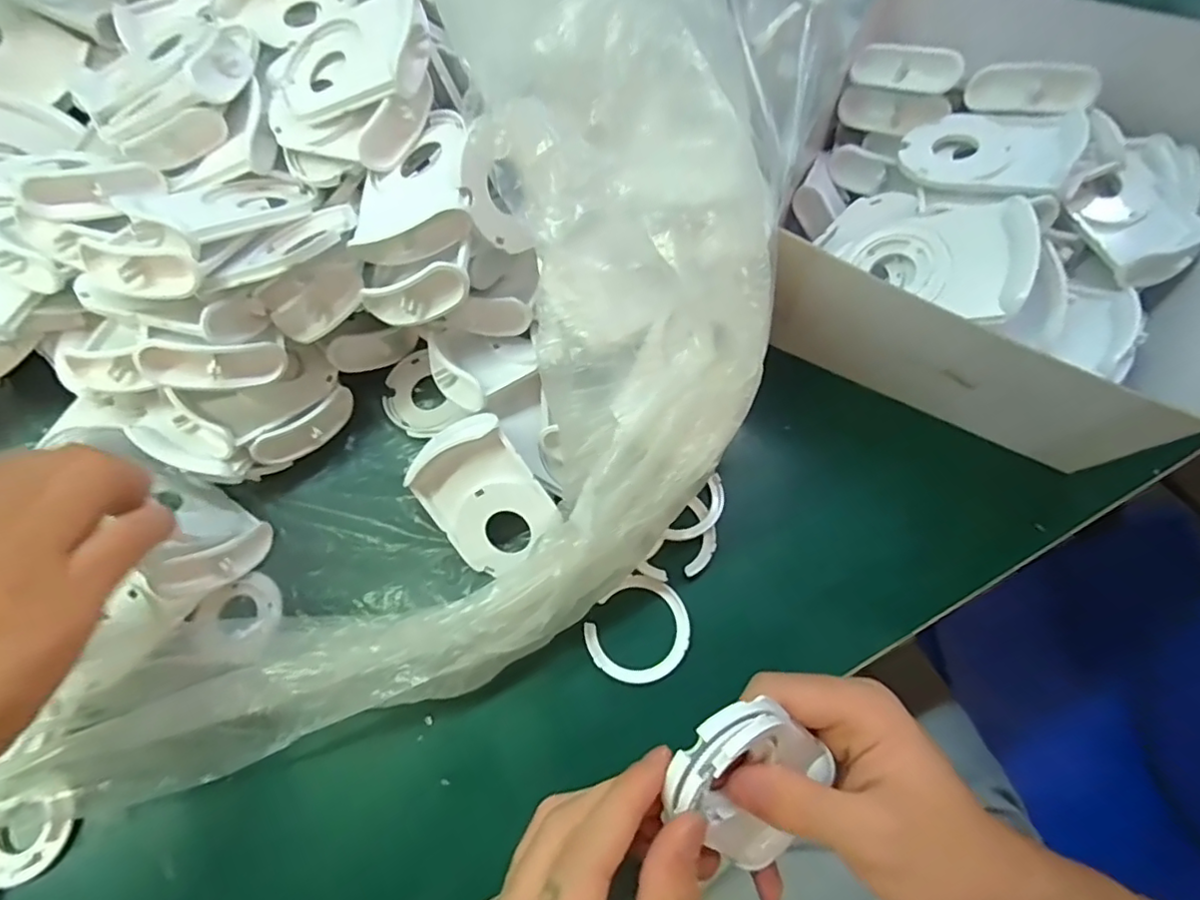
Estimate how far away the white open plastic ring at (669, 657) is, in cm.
29.6
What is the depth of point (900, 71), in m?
0.322
